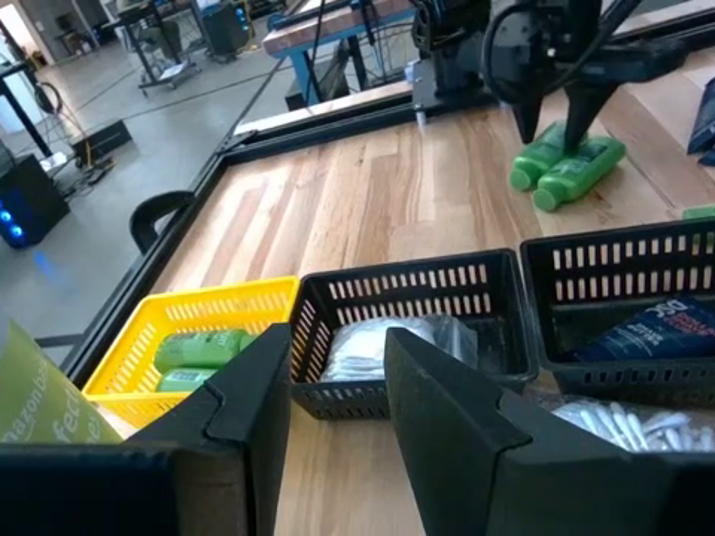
From the end effector fingertips to the green bottle at 581,170 it is 0.40 metres.
To grasp the blue packet at 677,329, the jaws have to slide right.
Looking down the gripper's axis, the fingertips are behind the blue packet at 677,329 by 0.15 metres.
